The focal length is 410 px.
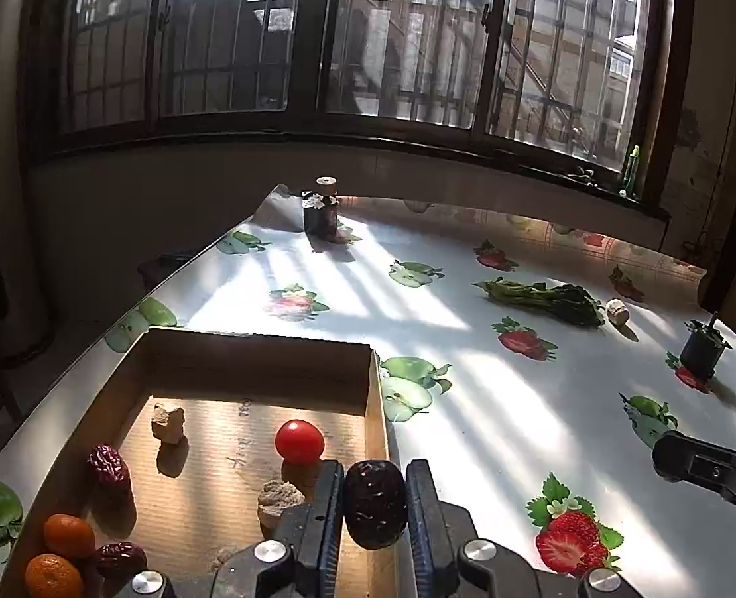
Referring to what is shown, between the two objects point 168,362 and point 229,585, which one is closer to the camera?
point 229,585

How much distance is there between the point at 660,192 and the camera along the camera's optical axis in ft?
3.86

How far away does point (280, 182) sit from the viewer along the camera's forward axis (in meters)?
1.35

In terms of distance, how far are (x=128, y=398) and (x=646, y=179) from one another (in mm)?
1569

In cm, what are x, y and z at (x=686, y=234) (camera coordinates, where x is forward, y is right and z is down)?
(121.0, 121.2, -30.9)

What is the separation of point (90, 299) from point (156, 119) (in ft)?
2.92

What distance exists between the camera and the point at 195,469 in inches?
9.35

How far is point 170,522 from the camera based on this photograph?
198 millimetres

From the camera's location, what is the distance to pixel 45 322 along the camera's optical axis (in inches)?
58.99

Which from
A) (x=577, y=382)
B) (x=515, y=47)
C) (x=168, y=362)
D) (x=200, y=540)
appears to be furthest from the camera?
(x=515, y=47)

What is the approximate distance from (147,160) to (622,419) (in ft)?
5.34

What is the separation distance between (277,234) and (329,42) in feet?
3.32

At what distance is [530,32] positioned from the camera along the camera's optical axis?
3.714ft

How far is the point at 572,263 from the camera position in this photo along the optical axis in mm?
678

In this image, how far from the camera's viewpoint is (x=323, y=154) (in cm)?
129.4

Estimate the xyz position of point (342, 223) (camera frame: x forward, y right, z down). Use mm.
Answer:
(727, -46, -136)

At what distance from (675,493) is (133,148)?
1.76m

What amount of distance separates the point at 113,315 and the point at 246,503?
71.98 inches

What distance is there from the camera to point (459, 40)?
1.19m

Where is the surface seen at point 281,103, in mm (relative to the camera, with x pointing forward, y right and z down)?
(1416, -326, -762)

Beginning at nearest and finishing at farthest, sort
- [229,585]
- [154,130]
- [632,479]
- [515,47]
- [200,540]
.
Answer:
[229,585] < [200,540] < [632,479] < [515,47] < [154,130]

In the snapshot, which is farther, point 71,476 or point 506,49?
point 506,49

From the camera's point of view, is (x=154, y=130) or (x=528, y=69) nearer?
(x=528, y=69)
